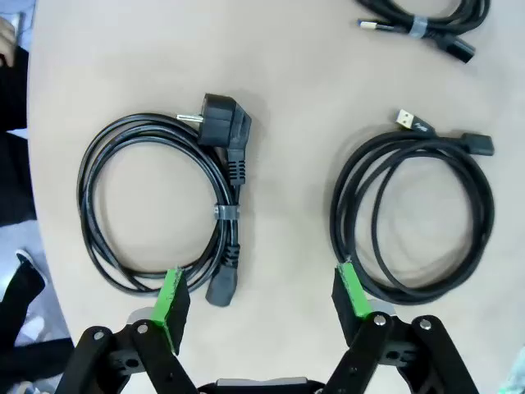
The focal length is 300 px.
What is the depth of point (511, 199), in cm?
21.1
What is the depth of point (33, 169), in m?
0.250
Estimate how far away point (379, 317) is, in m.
0.100
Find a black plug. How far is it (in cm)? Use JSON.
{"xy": [225, 122], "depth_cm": 19.5}
